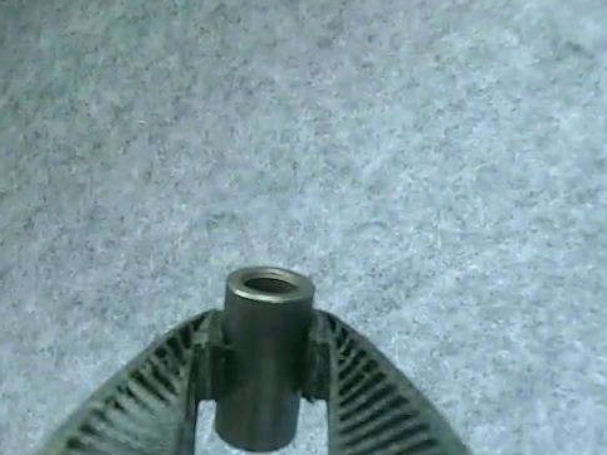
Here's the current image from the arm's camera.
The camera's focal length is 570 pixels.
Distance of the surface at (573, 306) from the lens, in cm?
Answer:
Depth: 17.2 cm.
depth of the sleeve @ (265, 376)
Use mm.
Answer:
It's about 117 mm away.
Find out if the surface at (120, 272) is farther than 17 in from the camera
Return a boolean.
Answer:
False
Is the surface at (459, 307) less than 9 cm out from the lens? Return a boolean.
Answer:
False
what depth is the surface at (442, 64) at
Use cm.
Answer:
That's 20.3 cm.
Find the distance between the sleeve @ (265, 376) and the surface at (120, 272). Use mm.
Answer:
Somewhere around 118 mm.
